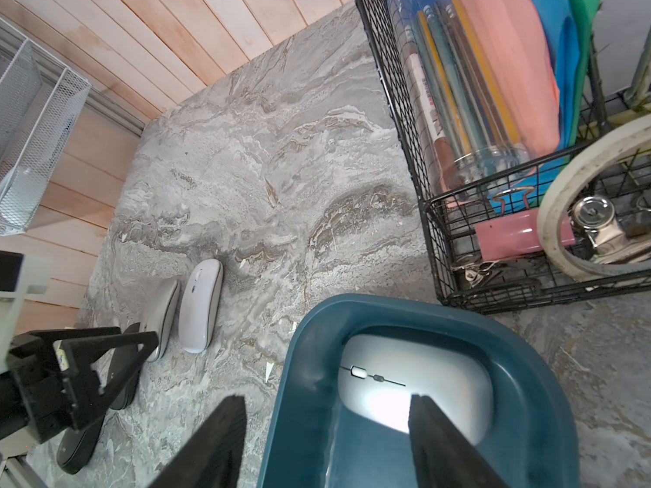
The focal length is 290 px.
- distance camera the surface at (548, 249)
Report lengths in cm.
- 16.3cm
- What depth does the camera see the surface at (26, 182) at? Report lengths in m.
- 0.536m
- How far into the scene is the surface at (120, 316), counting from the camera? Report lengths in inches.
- 19.9in
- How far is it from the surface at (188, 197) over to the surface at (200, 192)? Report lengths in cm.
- 3.3cm
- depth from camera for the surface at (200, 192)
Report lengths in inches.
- 19.2in
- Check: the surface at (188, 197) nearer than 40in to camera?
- yes
